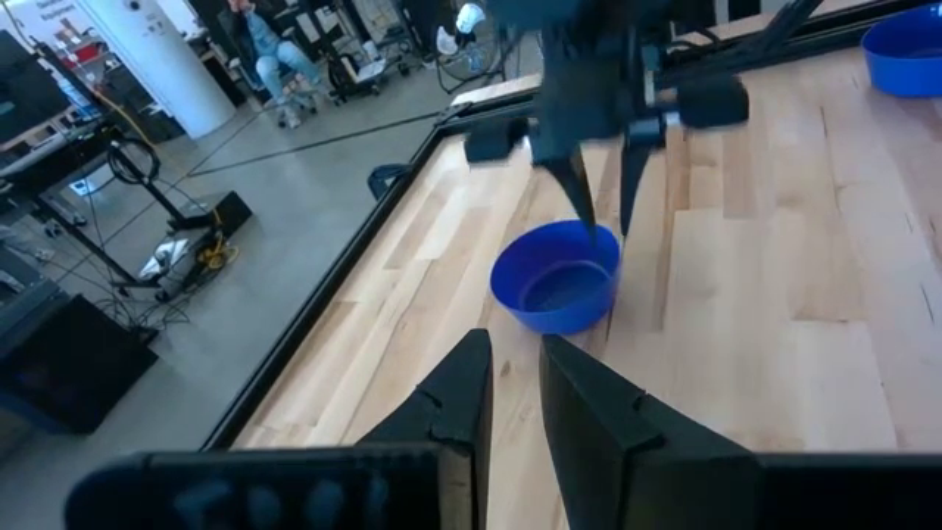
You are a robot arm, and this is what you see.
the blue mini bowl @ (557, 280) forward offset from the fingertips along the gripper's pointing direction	33.6 cm
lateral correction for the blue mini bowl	right
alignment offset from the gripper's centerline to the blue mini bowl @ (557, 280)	right 6.8 cm, down 11.3 cm
